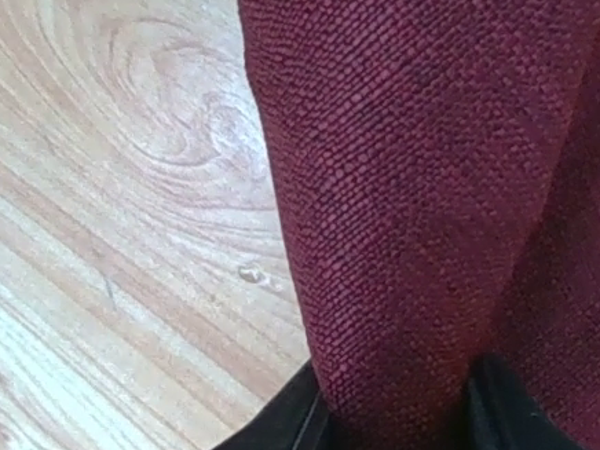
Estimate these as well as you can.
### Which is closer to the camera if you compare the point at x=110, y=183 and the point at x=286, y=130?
The point at x=286, y=130.

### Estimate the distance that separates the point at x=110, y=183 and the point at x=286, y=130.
7.8 centimeters.

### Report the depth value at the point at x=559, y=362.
13.4 centimeters.

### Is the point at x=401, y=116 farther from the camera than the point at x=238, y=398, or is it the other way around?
The point at x=238, y=398.

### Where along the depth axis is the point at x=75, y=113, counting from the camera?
18.1 centimeters.

